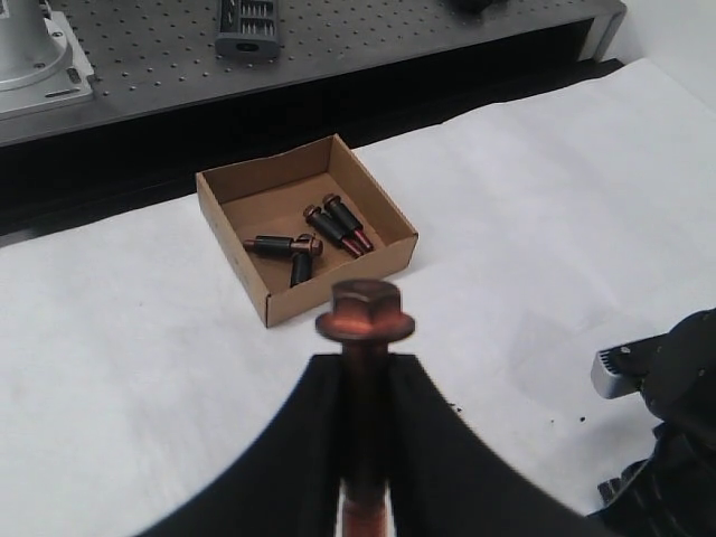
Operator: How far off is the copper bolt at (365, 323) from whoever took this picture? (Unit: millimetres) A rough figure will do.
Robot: ~106 mm
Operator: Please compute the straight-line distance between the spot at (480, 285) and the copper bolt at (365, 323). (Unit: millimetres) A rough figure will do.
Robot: ~437 mm
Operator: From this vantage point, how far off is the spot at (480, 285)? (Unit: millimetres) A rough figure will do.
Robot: ~527 mm
